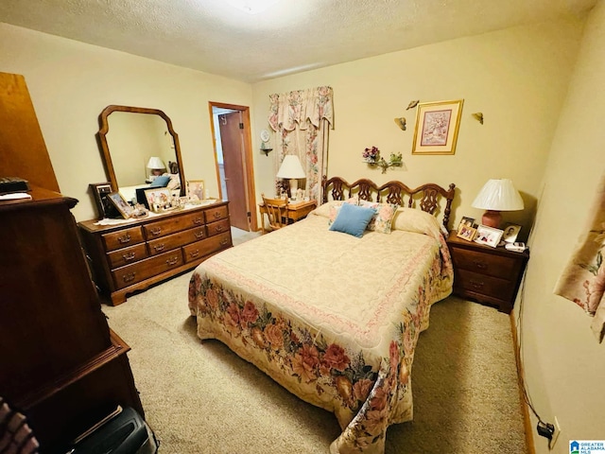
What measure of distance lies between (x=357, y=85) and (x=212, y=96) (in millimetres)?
1993

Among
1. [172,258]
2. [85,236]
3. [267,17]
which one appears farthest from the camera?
[172,258]

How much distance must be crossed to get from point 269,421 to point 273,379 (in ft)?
0.79

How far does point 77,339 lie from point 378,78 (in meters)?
3.26

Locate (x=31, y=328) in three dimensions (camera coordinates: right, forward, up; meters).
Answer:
(-0.87, 0.76, -0.33)

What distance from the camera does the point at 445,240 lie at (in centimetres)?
243

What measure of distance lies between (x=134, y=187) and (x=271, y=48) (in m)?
2.15

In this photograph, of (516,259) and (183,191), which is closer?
(516,259)

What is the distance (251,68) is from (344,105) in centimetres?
127

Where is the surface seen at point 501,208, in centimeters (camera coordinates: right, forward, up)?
(172, 206, 16)

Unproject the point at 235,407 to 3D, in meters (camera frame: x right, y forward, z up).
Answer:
(-0.40, 1.43, -1.08)

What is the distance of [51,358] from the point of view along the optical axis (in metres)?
0.82

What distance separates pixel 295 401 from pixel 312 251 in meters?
1.05

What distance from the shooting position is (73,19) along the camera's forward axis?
1.83 meters

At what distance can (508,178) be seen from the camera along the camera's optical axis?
2.31 m

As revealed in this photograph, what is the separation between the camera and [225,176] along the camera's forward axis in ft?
14.6

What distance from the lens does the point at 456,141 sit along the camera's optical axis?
2.45 m

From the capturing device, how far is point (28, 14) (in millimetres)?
1747

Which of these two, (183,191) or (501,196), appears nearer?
(501,196)

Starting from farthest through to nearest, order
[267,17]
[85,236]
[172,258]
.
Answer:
[172,258] > [85,236] > [267,17]

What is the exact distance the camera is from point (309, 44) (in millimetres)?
2352

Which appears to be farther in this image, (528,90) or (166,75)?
(166,75)

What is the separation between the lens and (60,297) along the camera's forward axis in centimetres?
82
